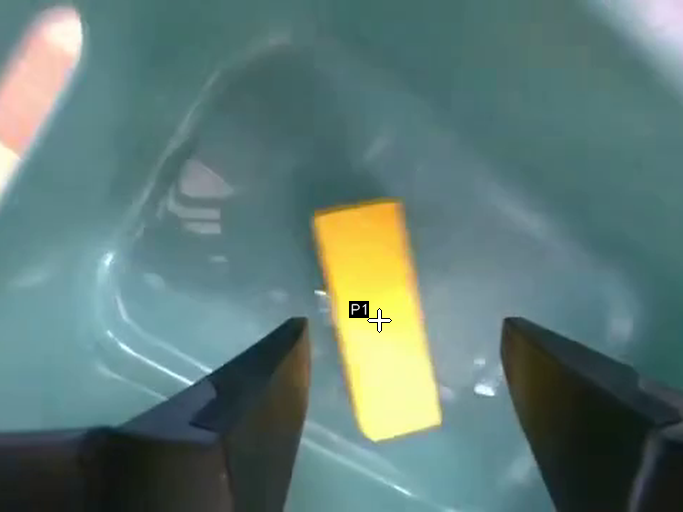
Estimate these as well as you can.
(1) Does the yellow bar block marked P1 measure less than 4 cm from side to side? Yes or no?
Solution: yes
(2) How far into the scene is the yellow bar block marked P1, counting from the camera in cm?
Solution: 13.9 cm
